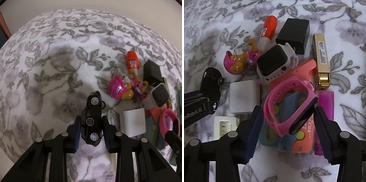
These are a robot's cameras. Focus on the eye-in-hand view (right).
* **the purple lighter located at <326, 103> depth from viewpoint:** 16 centimetres
* **3D distance between the gold lighter located at <323, 61> and the orange tube located at <268, 29>:** 11 centimetres
* **the cream plug located at <224, 126> camera distance:** 16 centimetres
* **nearest to cam (the gold lighter located at <323, 61>|the pink wristband watch located at <291, 107>):** The pink wristband watch
